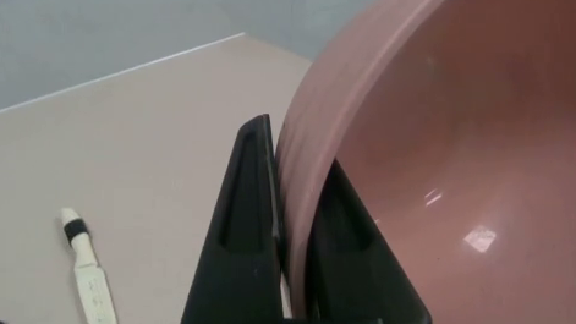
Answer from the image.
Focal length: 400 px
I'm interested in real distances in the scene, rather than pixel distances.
[request] Can you estimate how far point <166, 163> is from point <61, 217>? Answer in a sentence.
[reply] That's roughly 165 millimetres.
[request] Find the distance between point <54, 195> and the camera. Tell me briefly.
[reply] Somewhere near 494 millimetres.
[request] Are the camera and point <383, 301> more than 99 millimetres apart? Reply YES or NO.
[reply] NO
[request] How far into the scene is point <143, 217>, counting from the camera? Tell me briefly.
[reply] Approximately 482 millimetres.
[request] What's the camera depth reading for point <338, 301>? Tell me briefly.
[reply] About 68 millimetres.
[request] closer one? point <530, 261> / point <61, 217>
Answer in a sentence.
[reply] Point <530, 261> is the nearer one.
[request] Is point <166, 163> less than 400 millimetres away from where the picture was taken? Reply YES or NO.
[reply] NO
